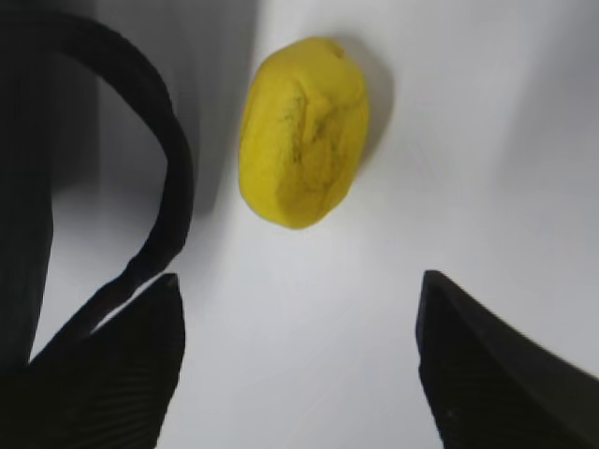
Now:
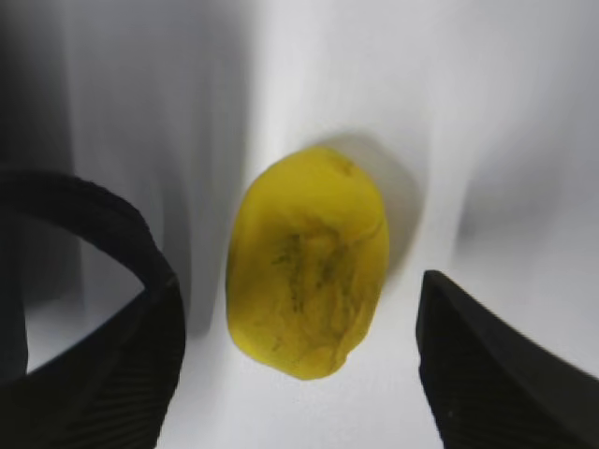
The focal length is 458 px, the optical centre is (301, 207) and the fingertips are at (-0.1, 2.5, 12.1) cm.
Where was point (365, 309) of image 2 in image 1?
[347, 167]
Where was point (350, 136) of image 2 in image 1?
[342, 34]
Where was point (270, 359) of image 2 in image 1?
[272, 205]
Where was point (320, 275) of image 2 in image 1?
[315, 131]
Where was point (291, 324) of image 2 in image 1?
[291, 172]
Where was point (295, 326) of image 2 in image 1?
[293, 174]
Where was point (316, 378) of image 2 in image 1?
[307, 226]
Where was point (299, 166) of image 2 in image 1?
[301, 48]
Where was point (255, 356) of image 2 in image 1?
[258, 209]
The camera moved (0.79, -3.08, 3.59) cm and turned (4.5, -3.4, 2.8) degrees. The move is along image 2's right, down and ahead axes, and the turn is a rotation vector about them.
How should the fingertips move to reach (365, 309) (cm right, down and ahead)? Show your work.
Same point in image 1: (347, 167)
Lens distortion: small
Corrected for the turn = (347, 167) rotated by (-4.5, 3.4, -2.8) degrees = (373, 200)
Disparity in y = 200 − 309 = -109 px
Pixels from centre = 200 − 207 = -7 px
Depth = (focal length × move down − pixels from centre × move ahead) ÷ disparity = (458 × (-3.08) − (-7) × 3.59) ÷ (-109) = (-1410.64 − (-25.13)) ÷ (-109) = -1385.51 ÷ (-109) = 12.7 cm
Right of the camera = (x − centre x) × depth ÷ focal length = (365 − 301) × 12.7 ÷ 458 = 1.8 cm
Down from the camera = (y − centre y) × depth ÷ focal length = (309 − 207) × 12.7 ÷ 458 = 2.8 cm
Offset = (right, down, depth) − fingertips = (1.8, 2.8, 12.7) − (-0.1, 2.5, 12.1) = (1.9, 0.3, 0.6) cm
Between the fingers? yes
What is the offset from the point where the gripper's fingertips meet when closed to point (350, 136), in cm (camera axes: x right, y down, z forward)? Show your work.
Same point in image 1: (342, 34)
Lens distortion: small
Corrected for the turn = (342, 34) rotated by (-4.5, 3.4, -2.8) degrees = (361, 71)
Disparity in y = 71 − 136 = -65 px
Pixels from centre = 71 − 207 = -136 px
Depth = (focal length × move down − pixels from centre × move ahead) ÷ disparity = (458 × (-3.08) − (-136) × 3.59) ÷ (-65) = (-1410.64 − (-488.24)) ÷ (-65) = -922.4 ÷ (-65) = 14.2 cm
Right of the camera = (x − centre x) × depth ÷ focal length = (350 − 301) × 14.2 ÷ 458 = 1.5 cm
Down from the camera = (y − centre y) × depth ÷ focal length = (136 − 207) × 14.2 ÷ 458 = -2.2 cm
Offset = (right, down, depth) − fingertips = (1.5, -2.2, 14.2) − (-0.1, 2.5, 12.1) = (1.6, -4.7, 2.1) cm
Between the fingers? no
